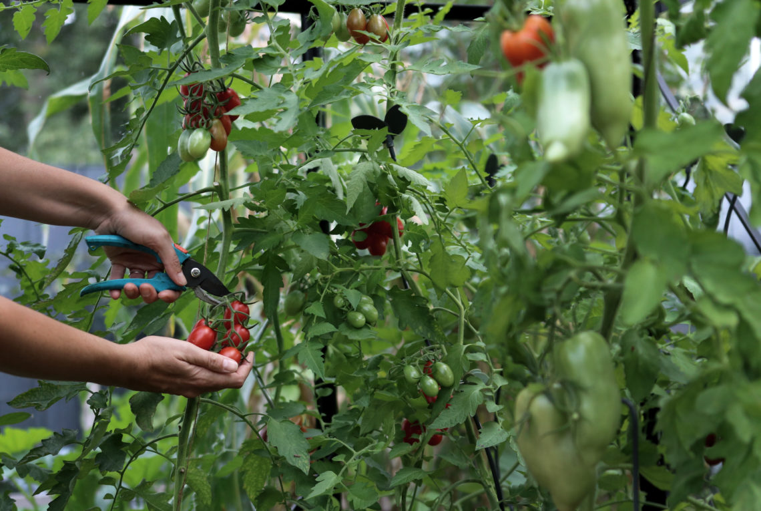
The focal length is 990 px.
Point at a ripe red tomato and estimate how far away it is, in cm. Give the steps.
Pixel: (527, 41)
Endpoints: (504, 56), (551, 25)
Size in pixels = √((551 − 504)² + (56 − 25)²) = 56 px
Actual size ≈ 4.8 cm
Distance from the camera = focal length × actual size ÷ size in pixels = 990 × 4.8 ÷ 56 = 84.9 cm
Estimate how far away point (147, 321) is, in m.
1.389
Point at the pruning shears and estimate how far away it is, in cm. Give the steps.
Pixel: (159, 278)
Endpoints: (90, 250), (229, 291)
Size in pixels = √((229 − 90)² + (291 − 250)²) = 145 px
Actual size ≈ 19.4 cm
Distance from the camera = focal length × actual size ÷ size in pixels = 990 × 19.4 ÷ 145 = 132.5 cm
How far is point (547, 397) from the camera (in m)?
0.882
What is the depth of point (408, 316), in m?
1.314
